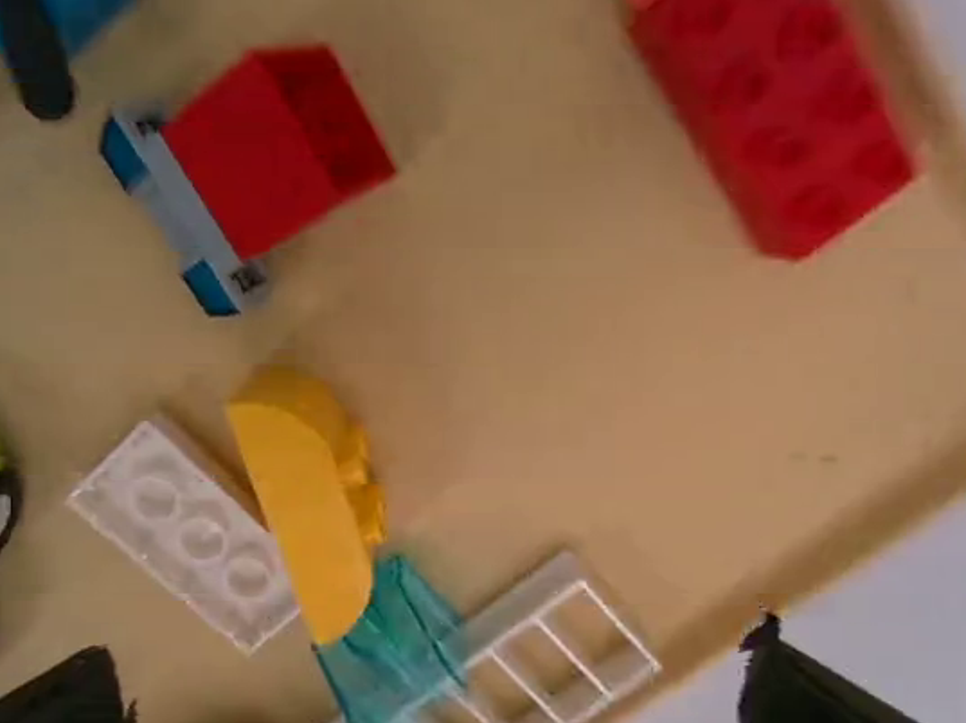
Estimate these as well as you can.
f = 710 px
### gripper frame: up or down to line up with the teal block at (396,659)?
For pointing at the teal block at (396,659), the required vertical shift in the gripper's own frame is down.

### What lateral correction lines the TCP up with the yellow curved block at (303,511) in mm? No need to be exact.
Roughly 29 millimetres to the left for the yellow curved block at (303,511).

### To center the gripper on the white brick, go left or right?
Left, as far as I can tell.

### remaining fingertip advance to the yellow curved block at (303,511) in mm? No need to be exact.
67 millimetres more.

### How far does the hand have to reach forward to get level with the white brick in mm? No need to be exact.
83 millimetres ahead.

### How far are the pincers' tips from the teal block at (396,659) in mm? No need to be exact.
Looks like 97 millimetres.

